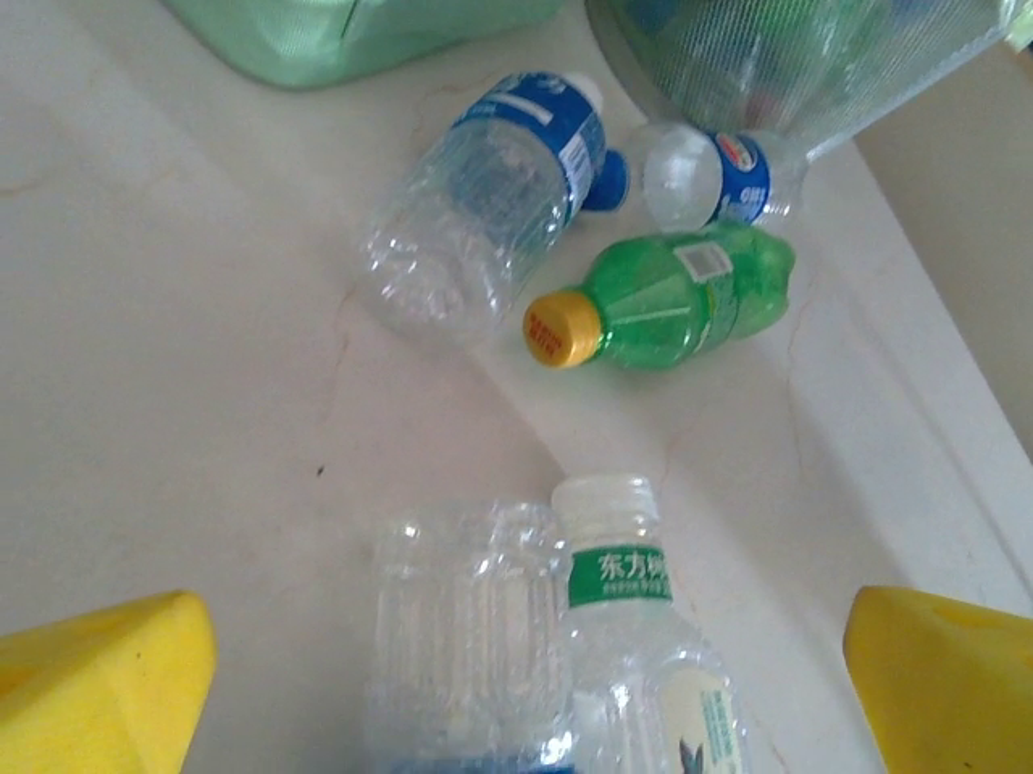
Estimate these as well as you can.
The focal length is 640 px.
If a robot cleared objects in order of distance from the camera, nearest first, would the small bottle at [654, 697] be cleared before the blue label at [744, 165]? -> Yes
Standing equally far from each, which of the yellow cap at [560, 321] or the yellow-capped green bottle at [662, 299] would call for the longer focal length to fill the shot? -> The yellow cap
What sign is the blue label at [744, 165]'s horizontal offset from centre if rightward counts as positive, negative or positive? -> Positive
Once the picture is rotated 180 degrees, which would have the smaller top-origin y pixel value, the blue label at [744, 165] or the small bottle at [654, 697]? -> The small bottle
